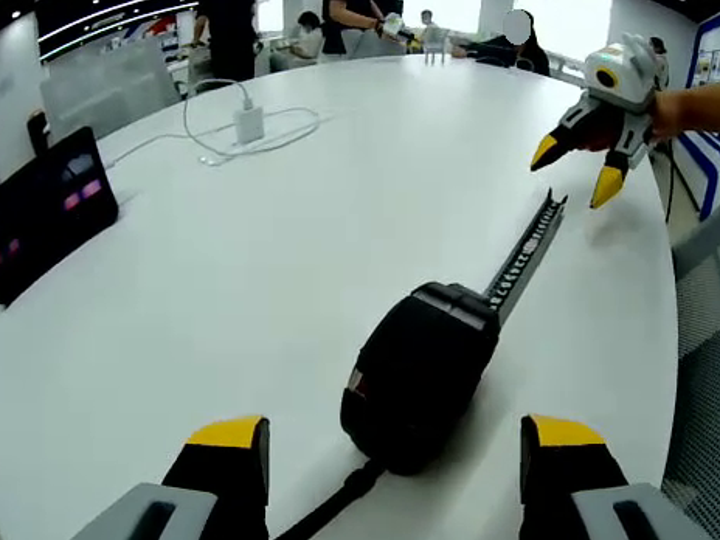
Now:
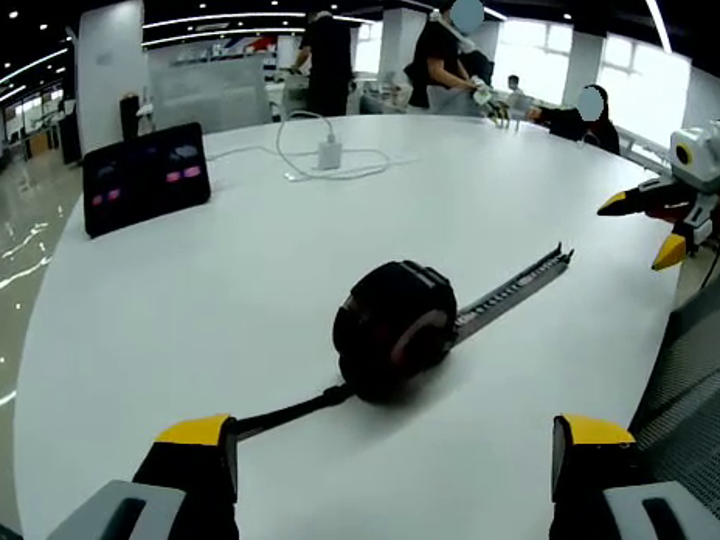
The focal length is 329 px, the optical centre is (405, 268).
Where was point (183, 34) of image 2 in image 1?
[80, 36]
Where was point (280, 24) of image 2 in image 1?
[177, 1]
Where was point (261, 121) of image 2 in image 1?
[166, 104]
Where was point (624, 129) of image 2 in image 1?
[551, 52]
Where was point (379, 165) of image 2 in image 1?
[308, 124]
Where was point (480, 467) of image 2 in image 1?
hidden
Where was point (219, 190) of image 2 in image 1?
[128, 200]
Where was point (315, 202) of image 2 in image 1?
[244, 187]
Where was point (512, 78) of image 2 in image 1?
[425, 13]
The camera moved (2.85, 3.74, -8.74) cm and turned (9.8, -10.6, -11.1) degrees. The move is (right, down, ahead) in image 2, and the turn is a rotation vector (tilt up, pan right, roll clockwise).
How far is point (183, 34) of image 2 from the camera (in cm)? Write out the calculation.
In image 1: (80, 36)
Lens distortion: too large to triangulate
Depth ≈ 414.9 cm
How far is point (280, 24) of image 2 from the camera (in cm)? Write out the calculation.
In image 1: (177, 1)
Lens distortion: too large to triangulate
Depth ≈ 513.1 cm
